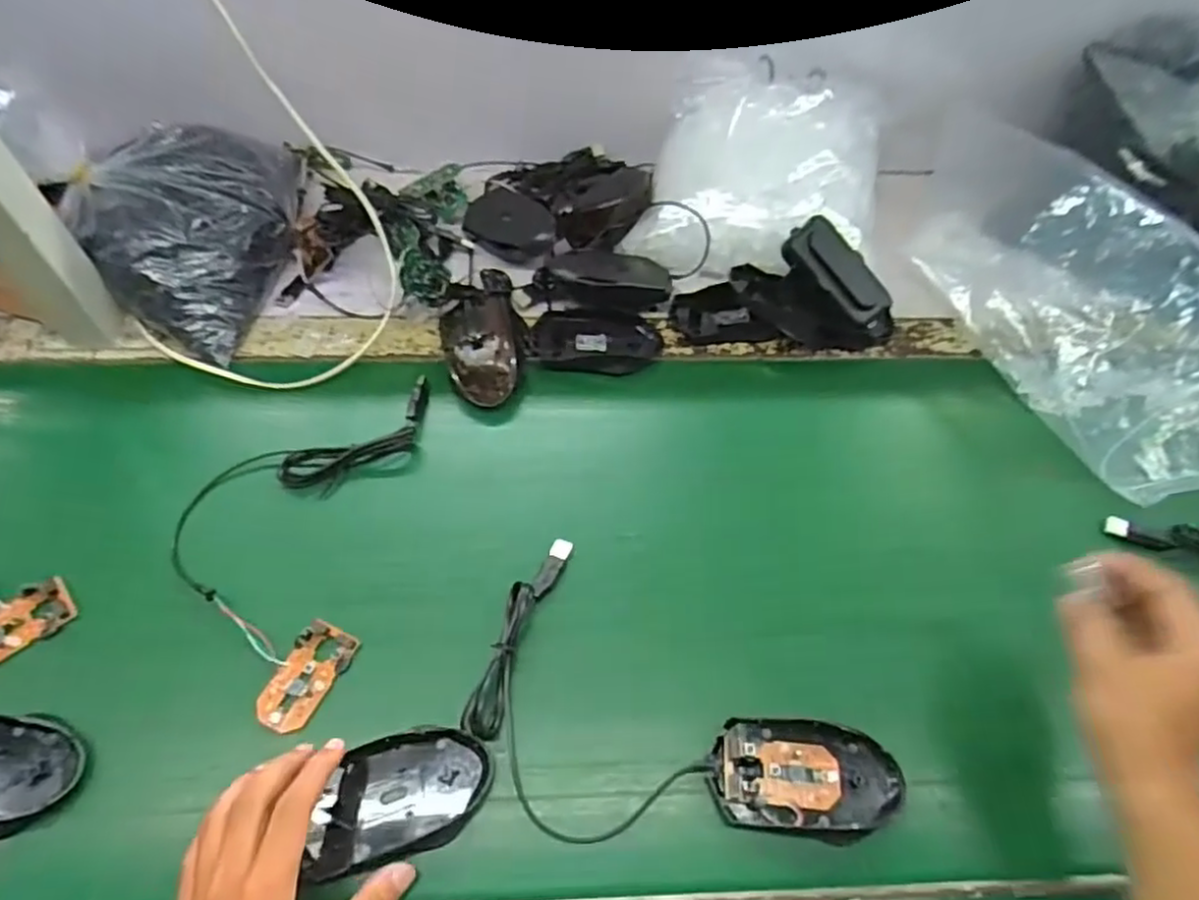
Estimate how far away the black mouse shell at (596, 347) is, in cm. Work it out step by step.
Endpoints: (528, 335), (663, 348)
Real size ~ 12.2 cm
Size in pixels = sqrt((663 - 528)**2 + (348 - 335)**2) = 136 px
Focal length ~ 690 px
Distance = focal length * real size / size in pixels = 690 * 12.2 / 136 = 61.9 cm
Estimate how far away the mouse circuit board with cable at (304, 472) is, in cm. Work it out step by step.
Endpoints: (419, 376), (326, 695)
Real size ~ 24.1 cm
Size in pixels = sqrt((419 - 326)**2 + (695 - 376)**2) = 332 px
Distance = focal length * real size / size in pixels = 690 * 24.1 / 332 = 50.1 cm
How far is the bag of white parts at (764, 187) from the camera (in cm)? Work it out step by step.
Endpoints: (620, 243), (867, 243)
Real size ~ 24.2 cm
Size in pixels = 867 - 620 = 247 px
Distance = focal length * real size / size in pixels = 690 * 24.2 / 247 = 67.6 cm
